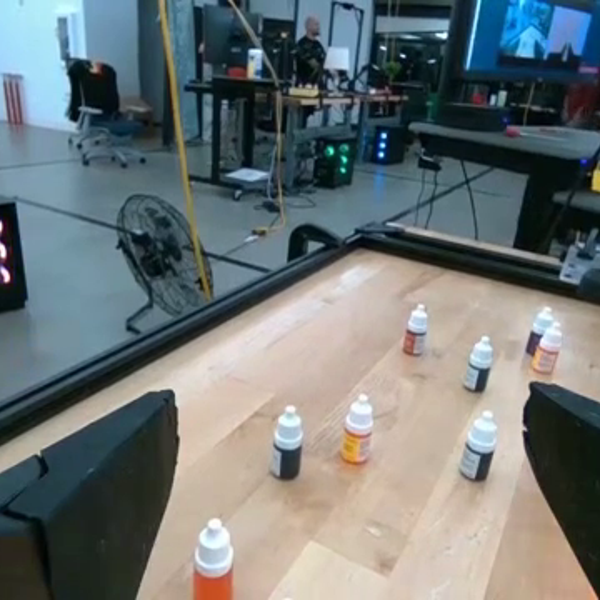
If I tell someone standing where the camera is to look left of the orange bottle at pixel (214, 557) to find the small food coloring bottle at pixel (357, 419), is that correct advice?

no

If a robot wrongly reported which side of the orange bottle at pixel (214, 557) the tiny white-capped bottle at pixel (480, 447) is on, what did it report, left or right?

left

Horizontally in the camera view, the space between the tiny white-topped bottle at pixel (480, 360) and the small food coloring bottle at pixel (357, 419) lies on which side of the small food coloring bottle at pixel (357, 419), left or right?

right

